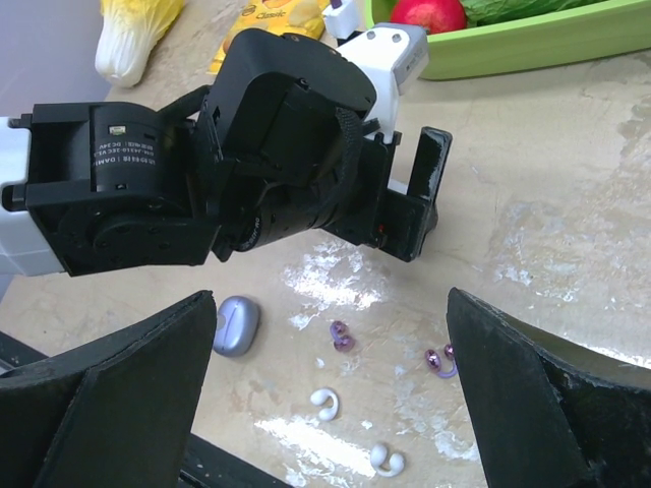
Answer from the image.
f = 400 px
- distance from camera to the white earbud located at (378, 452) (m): 0.324
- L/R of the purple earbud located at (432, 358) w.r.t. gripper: right
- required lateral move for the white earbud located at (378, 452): right
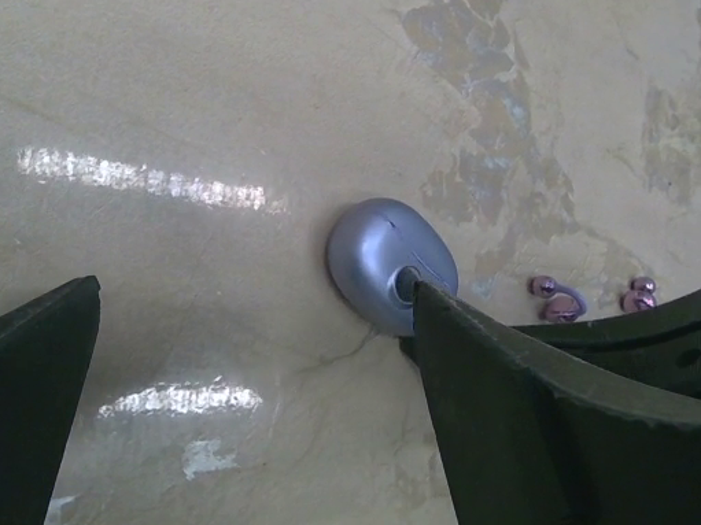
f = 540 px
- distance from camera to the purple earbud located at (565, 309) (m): 0.289
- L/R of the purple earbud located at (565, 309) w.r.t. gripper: right
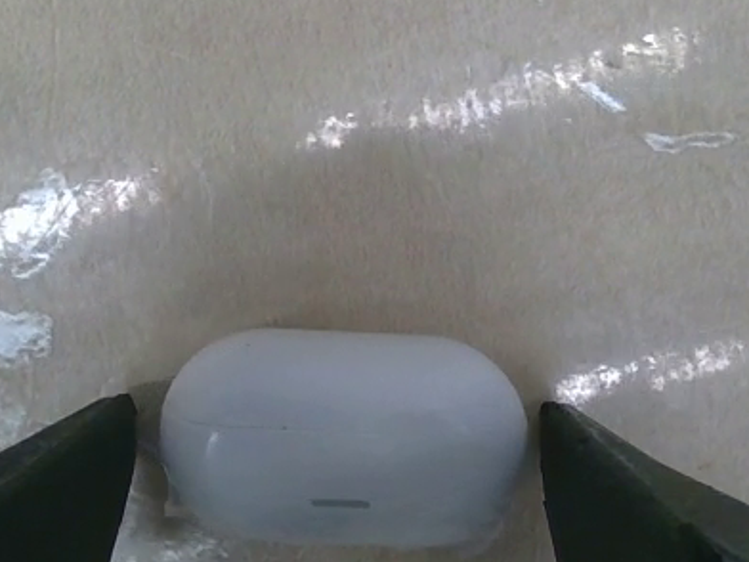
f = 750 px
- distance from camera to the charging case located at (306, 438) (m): 0.128
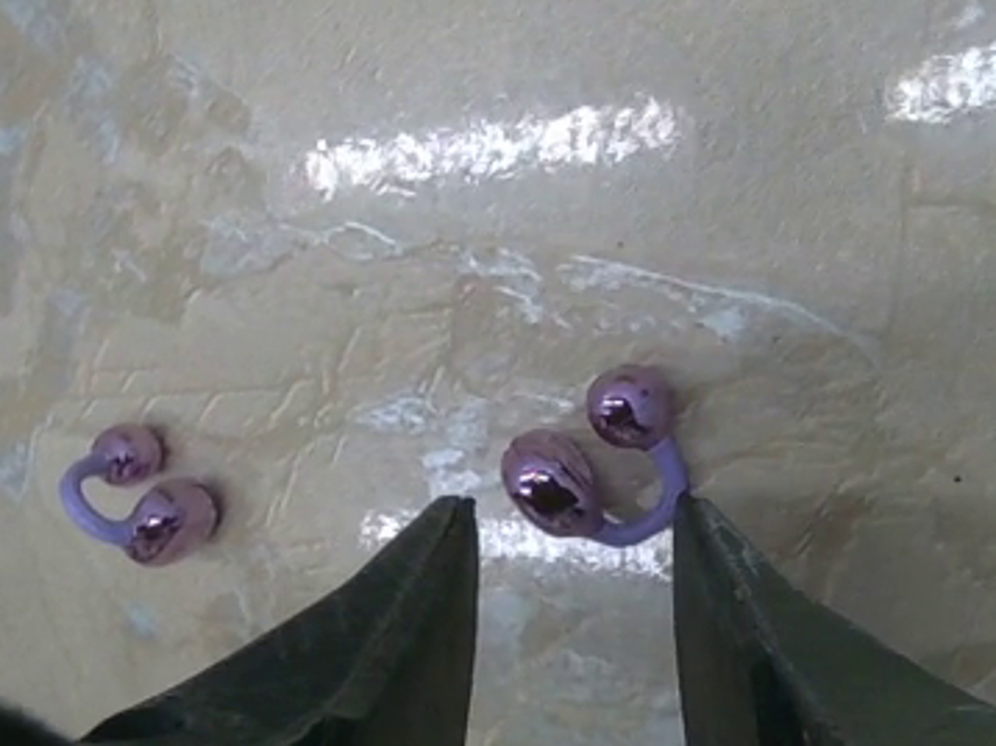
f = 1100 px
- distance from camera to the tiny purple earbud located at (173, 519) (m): 0.203
